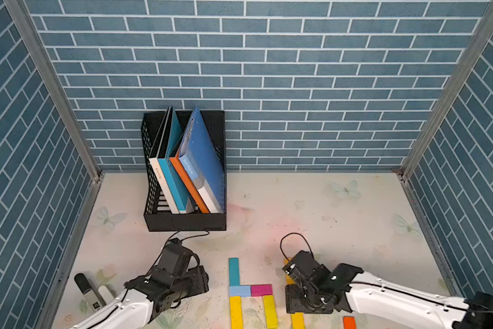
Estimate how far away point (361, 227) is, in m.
1.10
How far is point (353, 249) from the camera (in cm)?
103.4
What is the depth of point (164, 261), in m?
0.69
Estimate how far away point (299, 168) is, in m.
1.27
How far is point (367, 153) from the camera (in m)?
1.22
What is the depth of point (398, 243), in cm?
105.3
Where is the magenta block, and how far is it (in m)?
(255, 290), 0.919 m
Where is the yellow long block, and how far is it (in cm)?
(236, 307), 89.8 cm
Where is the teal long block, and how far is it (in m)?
(234, 269), 0.981 m
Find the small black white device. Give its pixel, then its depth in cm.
(80, 280), 89.4 cm
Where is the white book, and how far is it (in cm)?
(164, 184), 91.1 cm
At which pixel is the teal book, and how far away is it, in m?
(184, 205), 0.997 m
